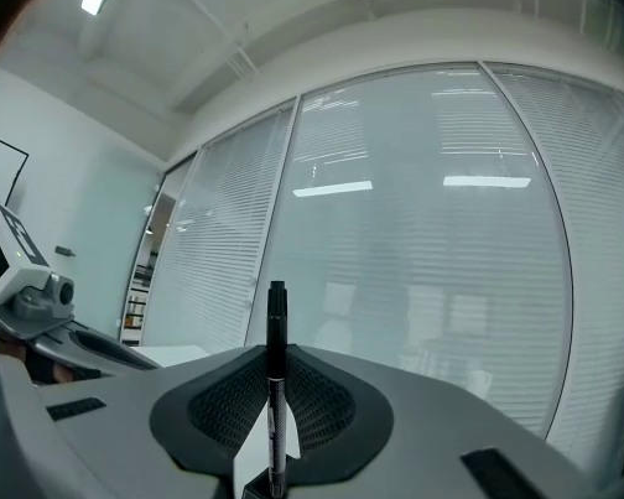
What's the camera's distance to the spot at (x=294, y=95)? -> 101.6 cm
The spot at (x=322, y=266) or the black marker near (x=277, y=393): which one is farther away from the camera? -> the spot at (x=322, y=266)
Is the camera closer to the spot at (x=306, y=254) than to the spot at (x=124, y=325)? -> yep
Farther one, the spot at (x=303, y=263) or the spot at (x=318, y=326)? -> the spot at (x=303, y=263)
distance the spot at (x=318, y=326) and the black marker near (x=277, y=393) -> 51.7 cm
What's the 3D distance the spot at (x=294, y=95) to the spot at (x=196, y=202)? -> 99.7 cm
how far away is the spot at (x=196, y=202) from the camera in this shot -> 117.0 cm
